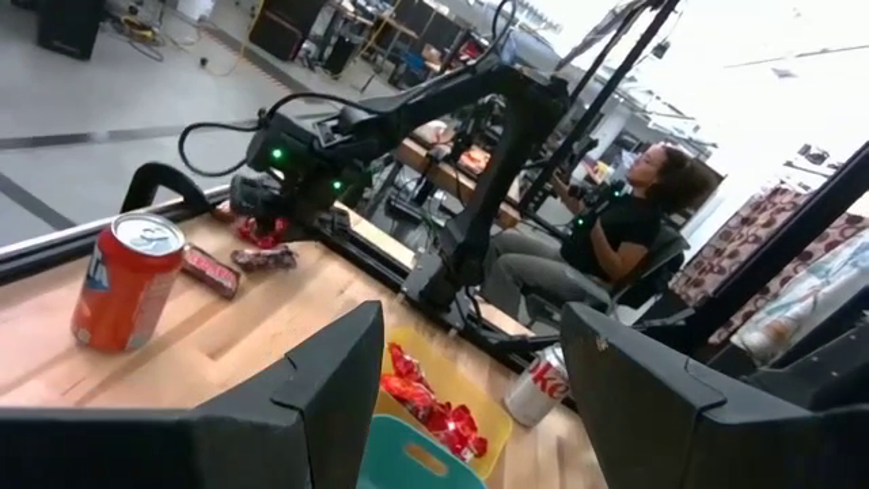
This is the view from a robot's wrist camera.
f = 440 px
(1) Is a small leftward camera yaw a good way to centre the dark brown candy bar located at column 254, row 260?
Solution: Yes
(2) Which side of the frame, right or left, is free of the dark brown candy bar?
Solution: Right
